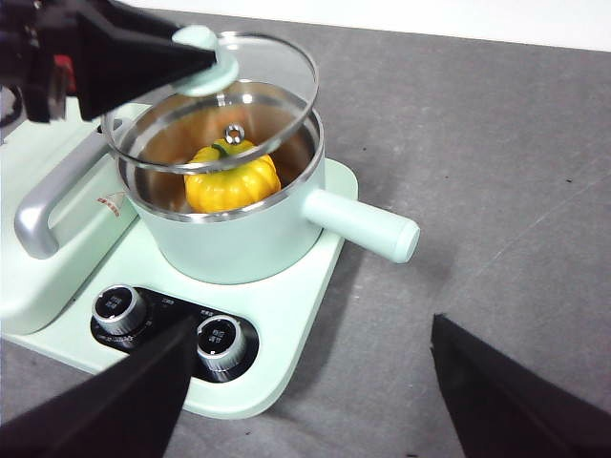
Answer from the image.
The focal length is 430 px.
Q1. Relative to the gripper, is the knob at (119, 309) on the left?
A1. yes

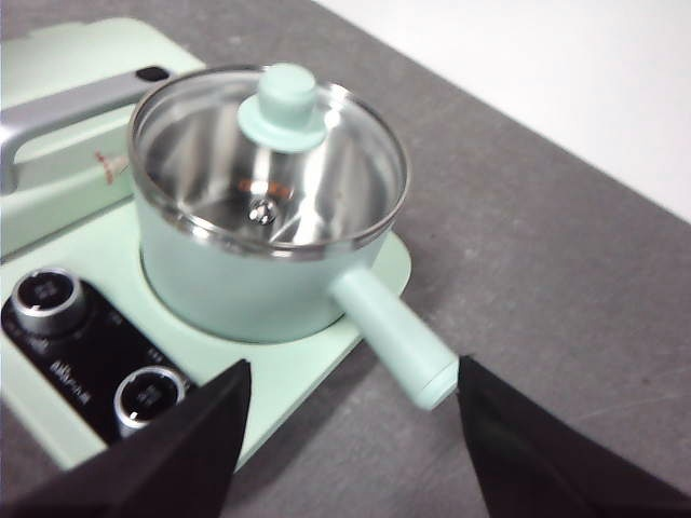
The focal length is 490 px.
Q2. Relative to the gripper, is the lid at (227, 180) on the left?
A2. yes

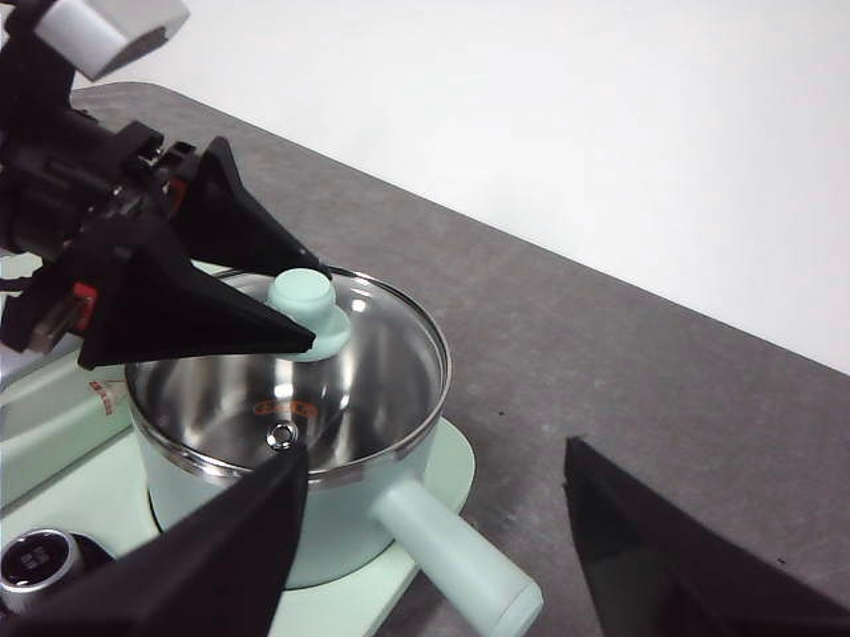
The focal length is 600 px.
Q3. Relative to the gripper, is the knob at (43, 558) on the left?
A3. yes

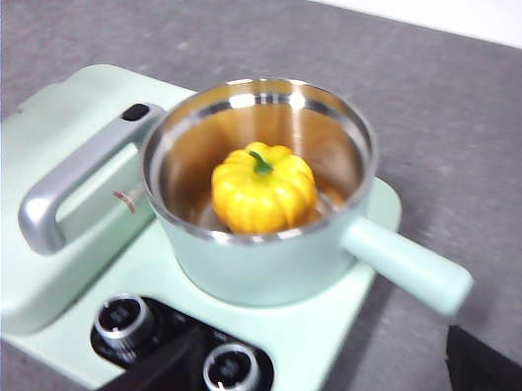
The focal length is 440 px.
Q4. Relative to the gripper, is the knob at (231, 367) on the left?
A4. yes

